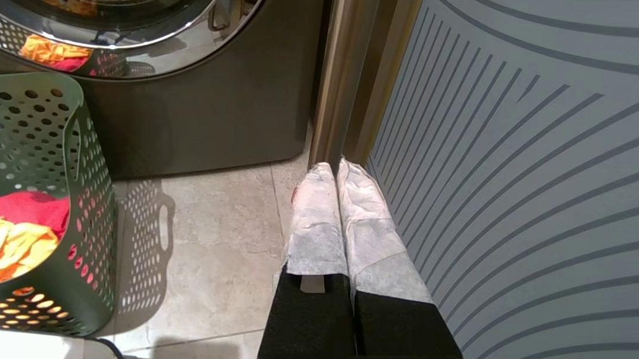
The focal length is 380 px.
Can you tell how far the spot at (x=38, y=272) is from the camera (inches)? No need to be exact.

18

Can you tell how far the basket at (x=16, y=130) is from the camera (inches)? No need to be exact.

27

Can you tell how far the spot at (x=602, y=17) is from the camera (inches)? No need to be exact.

6

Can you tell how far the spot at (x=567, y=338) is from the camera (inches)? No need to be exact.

7

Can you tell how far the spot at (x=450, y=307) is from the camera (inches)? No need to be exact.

11

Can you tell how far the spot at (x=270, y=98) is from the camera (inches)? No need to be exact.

30

